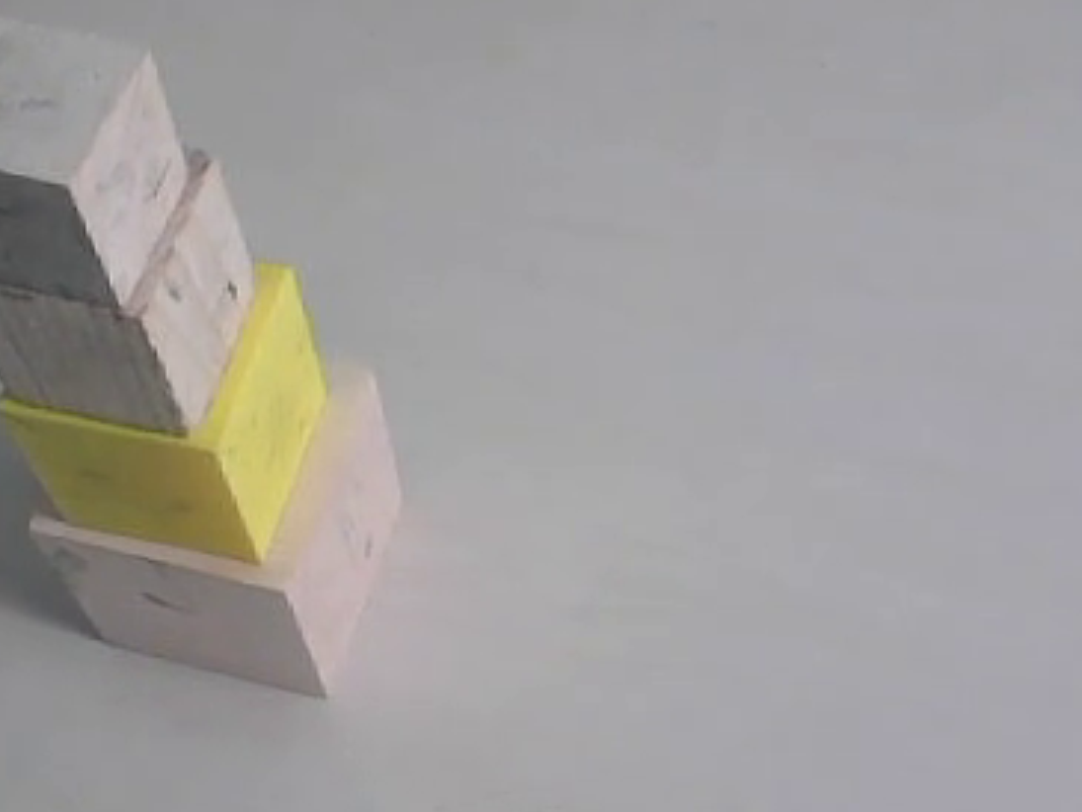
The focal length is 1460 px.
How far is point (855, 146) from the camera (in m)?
0.57
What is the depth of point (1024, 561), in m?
0.48
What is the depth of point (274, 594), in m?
0.41
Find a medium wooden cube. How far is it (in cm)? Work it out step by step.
Location: (146, 365)
Edges: (2, 376), (250, 264)
Span in pixels = √((250 − 2)² + (376 − 264)²) = 272 px
Actual span ≈ 6.6 cm
Depth = focal length × actual span ÷ span in pixels = 1460 × 6.6 ÷ 272 = 35.4 cm
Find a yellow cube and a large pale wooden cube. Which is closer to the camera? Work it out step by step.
Yellow cube: at (206, 487), depth ≈ 37.5 cm
Large pale wooden cube: at (42, 158), depth ≈ 28.8 cm
Depths: 28.8 < 37.5
Closer: large pale wooden cube
